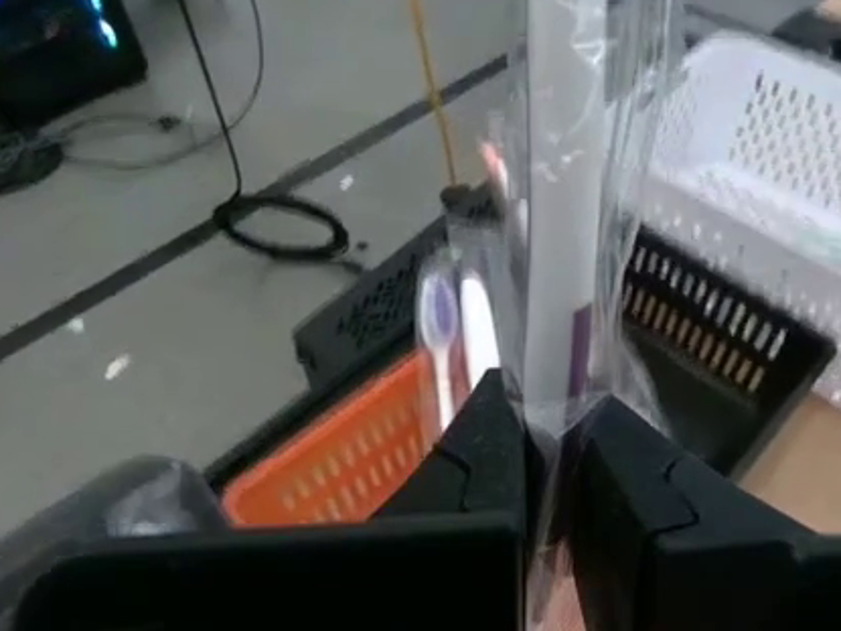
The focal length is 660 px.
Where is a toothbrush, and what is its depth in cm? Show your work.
Pixel: (438, 303)
Opposite edges: (438, 272), (438, 418)
Apparent size = 418 − 272 = 146 px
Real size ≈ 5.8 cm
Depth = focal length × real size / apparent size = 660 × 5.8 / 146 = 26.2 cm
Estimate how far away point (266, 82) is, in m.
2.123
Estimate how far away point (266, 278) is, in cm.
151.9
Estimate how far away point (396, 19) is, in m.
2.409
